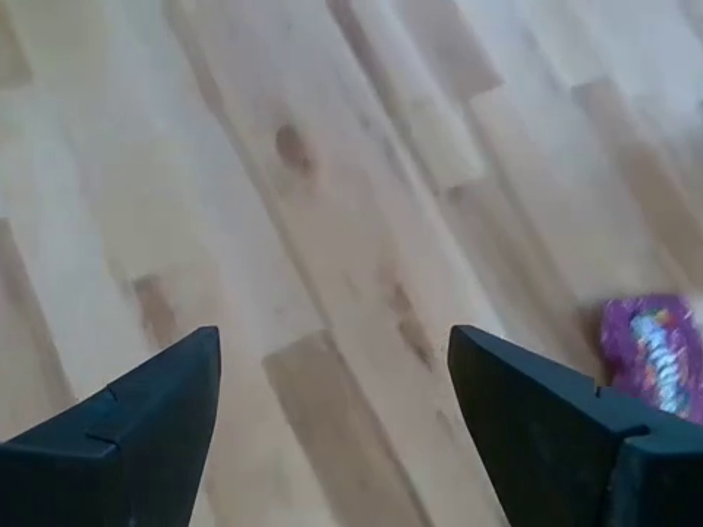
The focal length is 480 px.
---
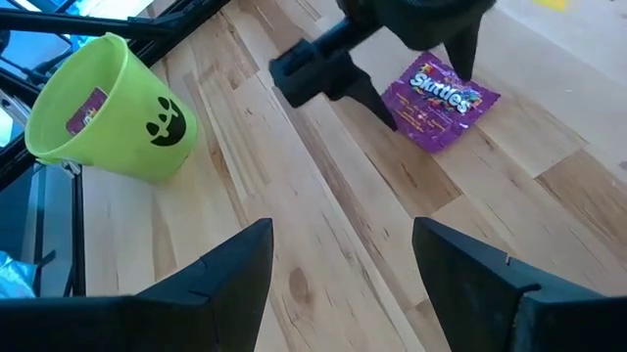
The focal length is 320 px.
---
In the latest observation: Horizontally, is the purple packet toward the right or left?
right

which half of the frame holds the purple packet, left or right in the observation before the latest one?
right

